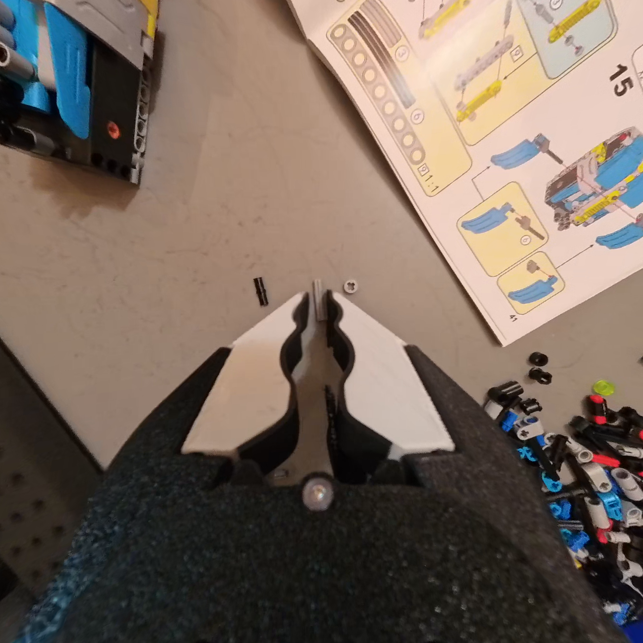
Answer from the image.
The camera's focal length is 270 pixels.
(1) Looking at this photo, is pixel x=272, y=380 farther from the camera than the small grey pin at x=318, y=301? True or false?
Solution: False.
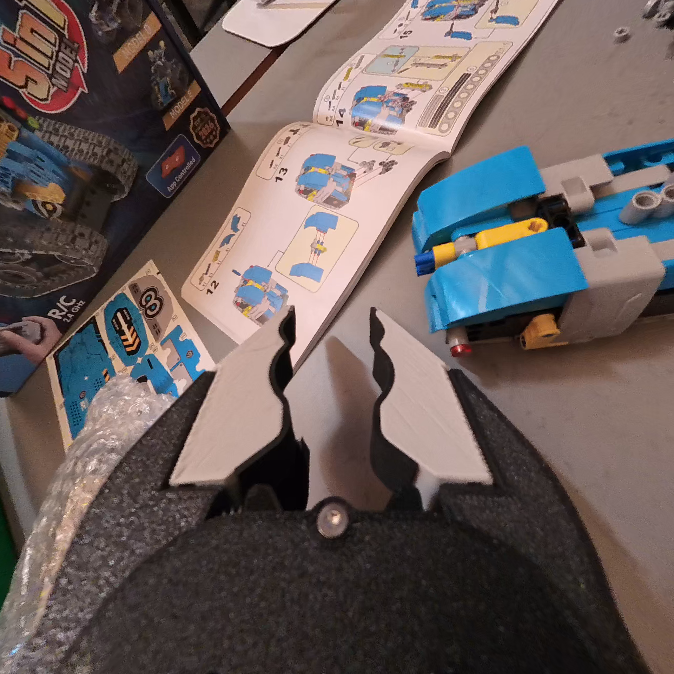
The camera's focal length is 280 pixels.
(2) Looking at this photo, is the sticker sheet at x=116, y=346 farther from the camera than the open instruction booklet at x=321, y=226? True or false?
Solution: True.
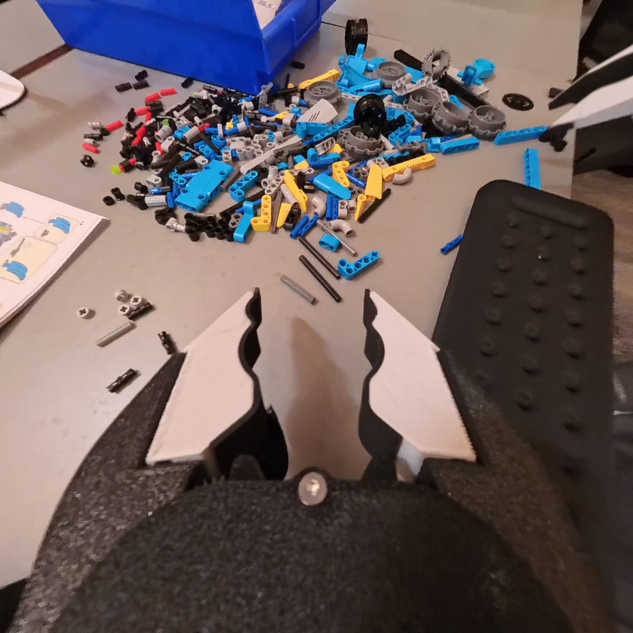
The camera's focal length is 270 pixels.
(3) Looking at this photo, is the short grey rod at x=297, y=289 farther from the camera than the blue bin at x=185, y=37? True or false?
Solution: False.
